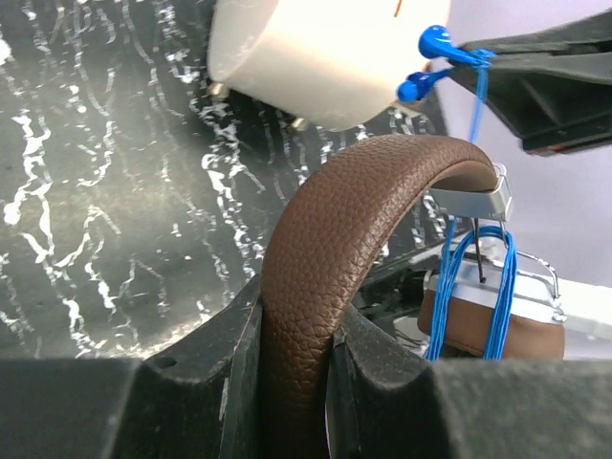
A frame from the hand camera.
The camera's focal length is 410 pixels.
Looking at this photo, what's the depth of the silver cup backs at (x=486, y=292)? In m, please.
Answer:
The camera is 0.216 meters from the silver cup backs at (x=486, y=292).
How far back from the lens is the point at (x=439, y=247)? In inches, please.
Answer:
The point at (x=439, y=247) sits about 30.2 inches away.
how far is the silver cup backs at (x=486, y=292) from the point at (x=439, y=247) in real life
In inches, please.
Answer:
About 22.6 inches, straight-line.
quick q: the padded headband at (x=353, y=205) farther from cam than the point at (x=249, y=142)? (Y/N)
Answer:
N
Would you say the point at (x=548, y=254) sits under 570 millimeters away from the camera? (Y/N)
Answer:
N
